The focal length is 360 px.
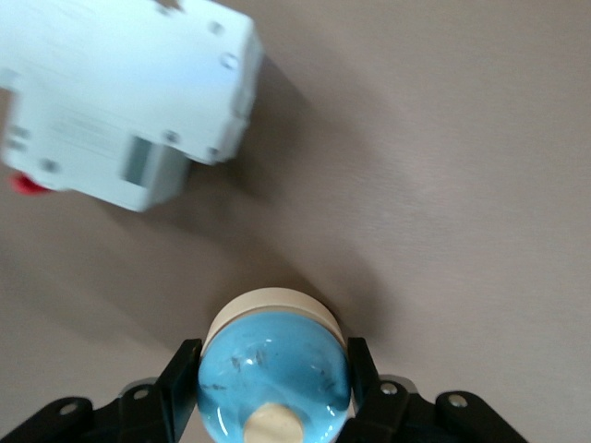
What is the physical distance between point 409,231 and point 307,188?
46 mm

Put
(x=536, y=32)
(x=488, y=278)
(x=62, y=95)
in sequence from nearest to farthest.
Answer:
(x=62, y=95), (x=536, y=32), (x=488, y=278)

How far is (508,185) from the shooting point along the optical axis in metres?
0.14

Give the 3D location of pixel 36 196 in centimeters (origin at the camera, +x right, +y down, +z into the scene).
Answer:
(-10.7, -1.1, 14.5)

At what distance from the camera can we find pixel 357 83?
13.5cm

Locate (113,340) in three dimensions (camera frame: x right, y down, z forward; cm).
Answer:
(-8.3, 5.3, 15.9)

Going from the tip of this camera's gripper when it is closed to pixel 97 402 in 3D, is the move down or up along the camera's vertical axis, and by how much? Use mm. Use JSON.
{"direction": "down", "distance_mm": 25}

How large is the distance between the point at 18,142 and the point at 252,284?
0.10 meters

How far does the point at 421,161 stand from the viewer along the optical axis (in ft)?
0.46

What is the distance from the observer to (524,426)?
0.17 m

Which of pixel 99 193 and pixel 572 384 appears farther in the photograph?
pixel 572 384

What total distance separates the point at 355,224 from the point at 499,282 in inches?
2.65

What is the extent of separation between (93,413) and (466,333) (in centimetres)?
14.6

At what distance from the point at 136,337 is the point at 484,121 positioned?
0.564 ft

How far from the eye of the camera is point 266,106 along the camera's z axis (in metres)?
0.14

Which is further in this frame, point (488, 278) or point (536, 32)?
point (488, 278)

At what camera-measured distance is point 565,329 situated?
156 mm

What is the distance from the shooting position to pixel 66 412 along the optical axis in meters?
0.10

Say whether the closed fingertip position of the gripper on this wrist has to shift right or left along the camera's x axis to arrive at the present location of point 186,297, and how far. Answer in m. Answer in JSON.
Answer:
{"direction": "left", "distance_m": 0.037}

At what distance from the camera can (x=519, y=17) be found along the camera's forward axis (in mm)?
129

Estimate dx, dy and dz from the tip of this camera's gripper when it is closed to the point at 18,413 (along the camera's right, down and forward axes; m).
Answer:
(-0.121, 0.030, 0.003)

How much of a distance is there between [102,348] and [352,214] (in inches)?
4.98

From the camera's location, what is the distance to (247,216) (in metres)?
0.15

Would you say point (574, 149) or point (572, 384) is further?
point (572, 384)

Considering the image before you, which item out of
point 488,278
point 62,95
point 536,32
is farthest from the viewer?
point 488,278

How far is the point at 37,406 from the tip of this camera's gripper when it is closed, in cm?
11.5

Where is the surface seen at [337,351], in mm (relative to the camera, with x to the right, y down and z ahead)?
(14, 46, 128)
